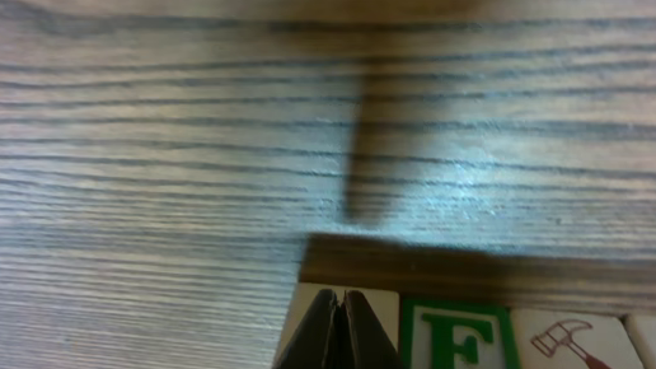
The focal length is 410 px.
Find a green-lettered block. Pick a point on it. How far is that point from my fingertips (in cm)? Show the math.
Where the fingertips would meet: at (337, 312), depth ≈ 9.5 cm
Green-lettered block: at (459, 349), depth ≈ 10.4 cm
Forward = object depth - fingertip depth = 10.4 - 9.5 = 0.9 cm
Right of the fingertips ≈ 3.1 cm
Down from the fingertips ≈ 1.3 cm
Distance = √(forward² + right² + down²) = √(0.9² + 3.1² + 1.3²) = 3.5 cm
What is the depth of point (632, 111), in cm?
8.0
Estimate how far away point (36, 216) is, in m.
0.12
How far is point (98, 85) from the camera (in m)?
0.10
